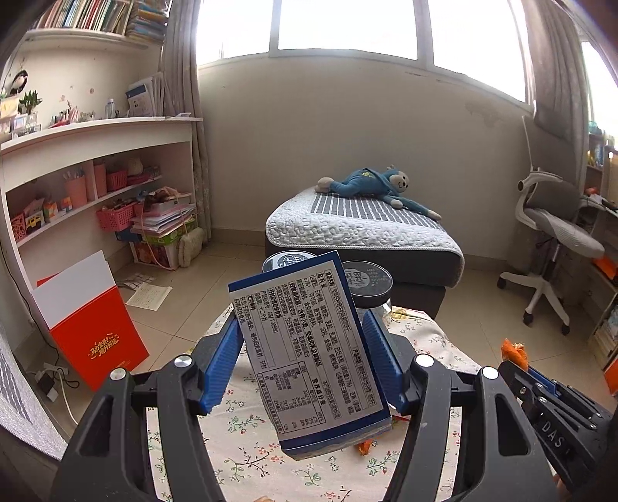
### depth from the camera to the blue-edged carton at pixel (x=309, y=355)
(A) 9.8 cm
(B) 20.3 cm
(A)

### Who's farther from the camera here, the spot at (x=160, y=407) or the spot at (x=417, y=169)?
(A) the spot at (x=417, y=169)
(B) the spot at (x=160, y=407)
(A)

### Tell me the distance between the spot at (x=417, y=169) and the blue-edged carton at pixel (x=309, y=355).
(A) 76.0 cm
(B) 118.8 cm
(B)

